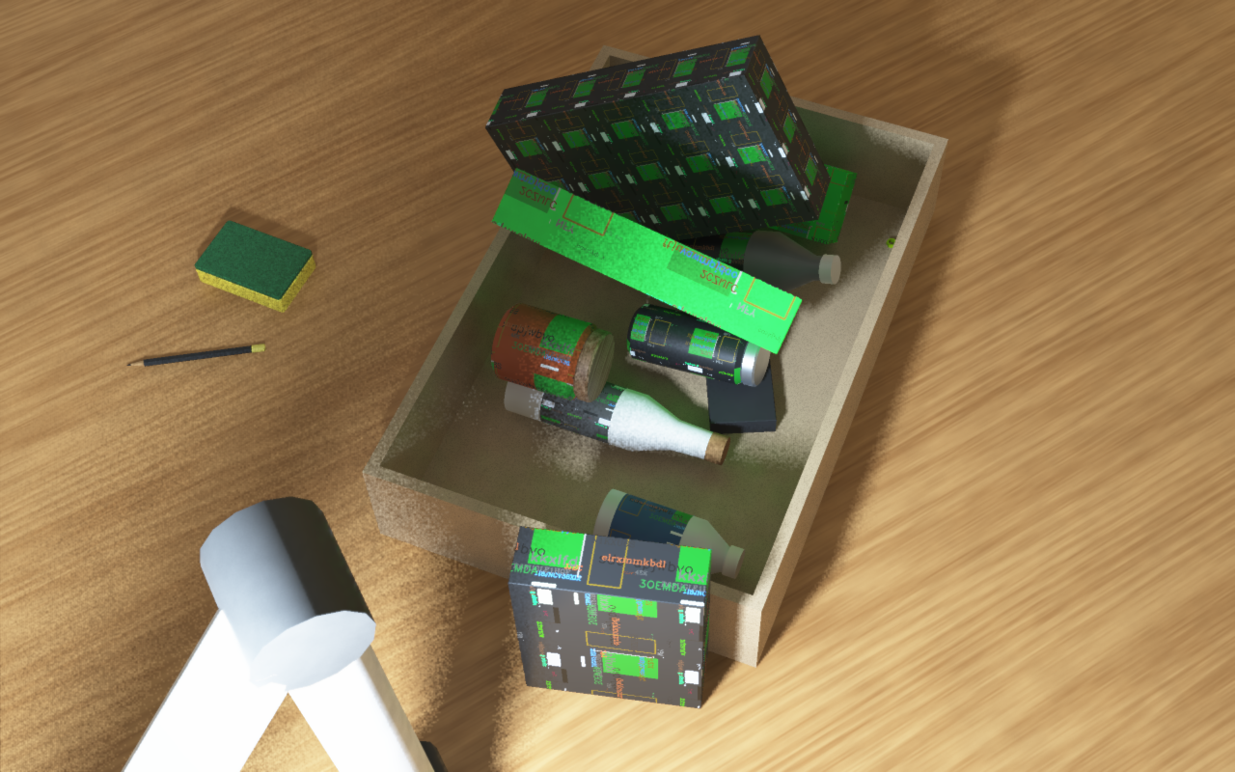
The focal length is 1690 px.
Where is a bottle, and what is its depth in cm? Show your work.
Position in the image: (619, 421)
Opposite edges: (608, 443), (627, 388)
Span in the image = √((627 - 608)² + (443 - 388)²) = 58 px
Physical span ≈ 6.0 cm
Distance from the camera = focal length · physical span / span in the image = 1690 · 6.0 / 58 = 174.8 cm
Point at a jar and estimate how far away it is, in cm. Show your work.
Position in the image: (552, 353)
Opposite edges: (495, 336), (609, 370)
Span in the image = √((609 - 495)² + (370 - 336)²) = 119 px
Physical span ≈ 11.8 cm
Distance from the camera = focal length · physical span / span in the image = 1690 · 11.8 / 119 = 167.6 cm
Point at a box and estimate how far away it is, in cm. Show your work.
Position in the image: (612, 616)
Opposite edges: (512, 605), (708, 629)
Span in the image = √((708 - 512)² + (629 - 605)²) = 197 px
Physical span ≈ 17.1 cm
Distance from the camera = focal length · physical span / span in the image = 1690 · 17.1 / 197 = 146.7 cm
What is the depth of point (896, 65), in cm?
204.1
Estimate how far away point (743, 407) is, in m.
1.74
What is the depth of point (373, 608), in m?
1.66
